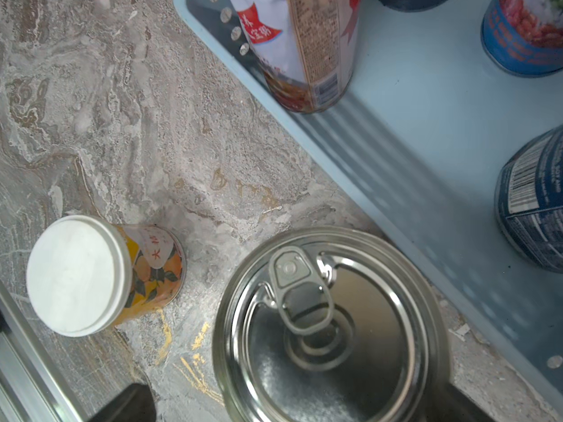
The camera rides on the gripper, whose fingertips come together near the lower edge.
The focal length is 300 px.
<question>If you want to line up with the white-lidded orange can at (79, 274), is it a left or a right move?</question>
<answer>left</answer>
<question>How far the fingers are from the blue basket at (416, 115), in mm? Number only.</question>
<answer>192</answer>
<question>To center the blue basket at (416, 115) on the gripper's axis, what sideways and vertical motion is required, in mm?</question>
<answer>right by 84, then up by 59</answer>
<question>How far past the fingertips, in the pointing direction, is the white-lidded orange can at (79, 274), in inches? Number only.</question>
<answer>3</answer>
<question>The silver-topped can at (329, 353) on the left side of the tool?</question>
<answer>No.</answer>
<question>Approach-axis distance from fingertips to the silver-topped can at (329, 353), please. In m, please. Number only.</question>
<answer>0.02</answer>
